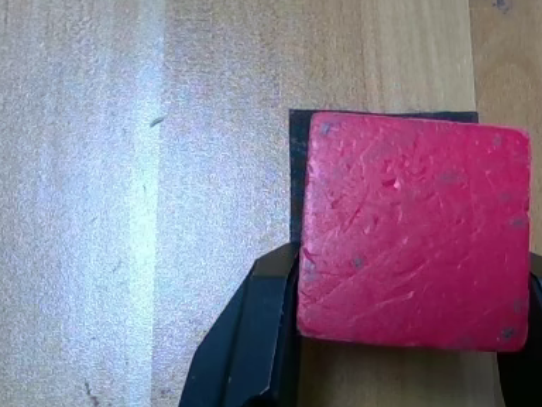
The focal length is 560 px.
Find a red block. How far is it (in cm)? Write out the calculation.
Pixel: (415, 228)
Edge pixels: (407, 346), (412, 114)
Size in pixels = sqrt((412 - 407)**2 + (346 - 114)**2) = 232 px
Actual size ~ 4.2 cm
Distance from the camera = focal length * actual size / size in pixels = 560 * 4.2 / 232 = 10.1 cm
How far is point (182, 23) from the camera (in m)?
0.14
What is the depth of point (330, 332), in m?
0.10
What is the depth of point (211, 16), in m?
0.14
